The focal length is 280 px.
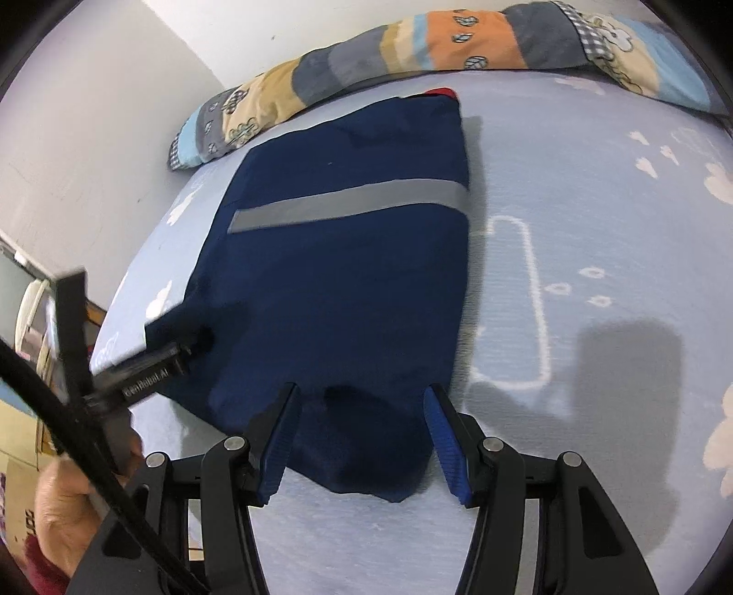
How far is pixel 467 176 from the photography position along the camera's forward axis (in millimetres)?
198

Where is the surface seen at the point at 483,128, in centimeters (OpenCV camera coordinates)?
(14.4, -22.2, 26.0)

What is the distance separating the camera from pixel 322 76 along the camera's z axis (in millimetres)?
444

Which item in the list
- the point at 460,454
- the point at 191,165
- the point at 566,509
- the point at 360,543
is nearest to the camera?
the point at 566,509

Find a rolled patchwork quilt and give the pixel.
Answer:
(412,50)

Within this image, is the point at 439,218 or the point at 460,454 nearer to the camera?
the point at 460,454

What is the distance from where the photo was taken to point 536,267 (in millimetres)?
165

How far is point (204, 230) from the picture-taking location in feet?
1.538

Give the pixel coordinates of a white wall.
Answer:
[92, 114]

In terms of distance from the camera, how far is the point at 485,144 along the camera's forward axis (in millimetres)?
245

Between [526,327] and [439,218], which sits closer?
[526,327]

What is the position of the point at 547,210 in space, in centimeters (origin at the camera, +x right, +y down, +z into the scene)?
(14.7, -8.4, 17.8)

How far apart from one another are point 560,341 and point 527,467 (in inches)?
4.05

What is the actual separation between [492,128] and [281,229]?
0.267m

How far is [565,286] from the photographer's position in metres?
0.149

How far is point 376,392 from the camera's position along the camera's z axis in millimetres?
152

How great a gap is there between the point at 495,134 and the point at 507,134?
15 mm

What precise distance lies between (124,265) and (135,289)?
270mm

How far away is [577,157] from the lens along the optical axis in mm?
186
